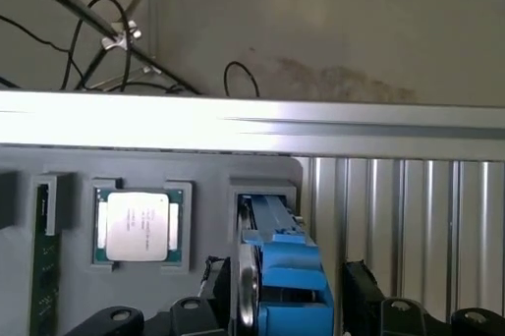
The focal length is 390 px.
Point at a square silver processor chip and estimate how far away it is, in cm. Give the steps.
Pixel: (136, 213)
Endpoints: (137, 192), (137, 260)
Apparent size = 260 - 192 = 68 px
Physical size ≈ 4.2 cm
Distance from the camera = focal length · physical size / apparent size = 390 · 4.2 / 68 = 24.1 cm
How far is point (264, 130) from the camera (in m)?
0.262
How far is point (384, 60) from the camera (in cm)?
111.9
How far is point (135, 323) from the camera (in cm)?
9.0
